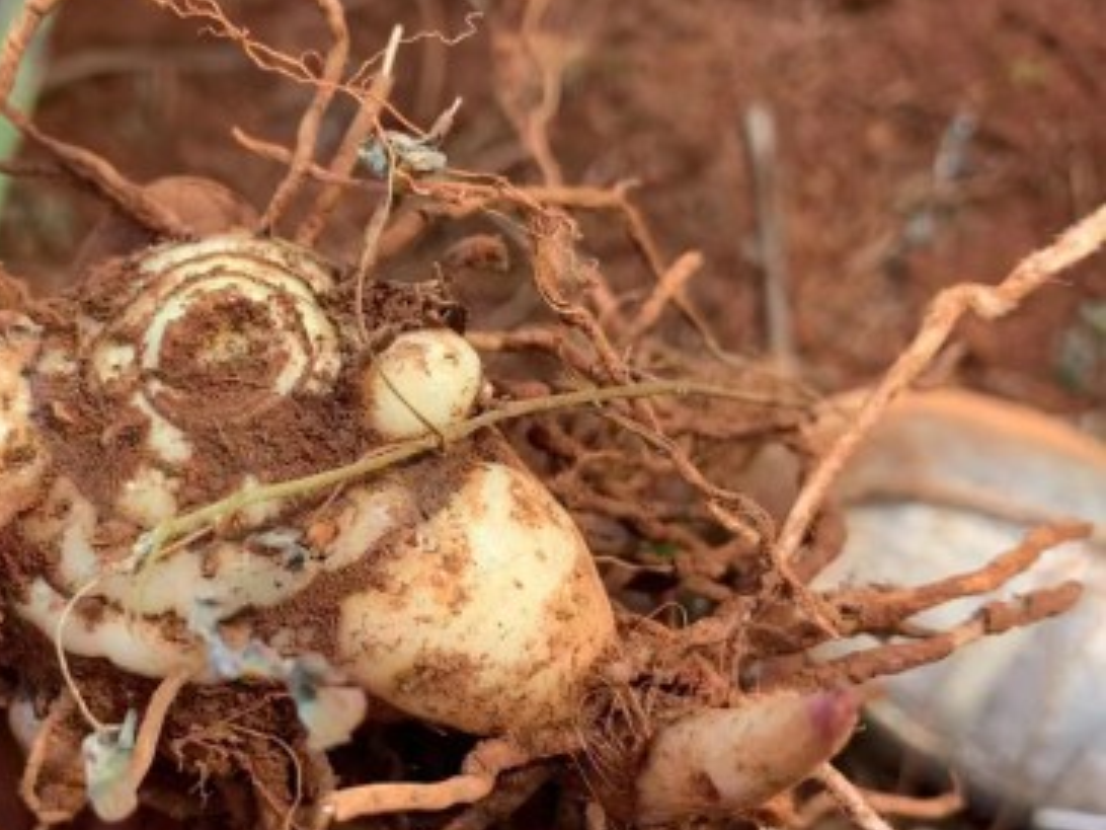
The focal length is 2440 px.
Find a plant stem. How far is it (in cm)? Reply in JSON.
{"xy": [429, 445], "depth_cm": 24.1}
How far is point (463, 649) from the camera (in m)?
0.24
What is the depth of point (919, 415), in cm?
34.9
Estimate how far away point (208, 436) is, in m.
0.24
